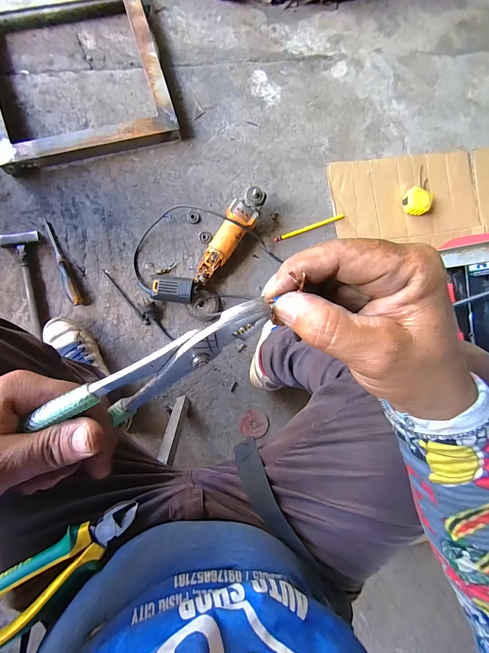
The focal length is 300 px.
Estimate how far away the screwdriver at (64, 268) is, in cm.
66.4
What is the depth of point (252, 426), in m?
0.728
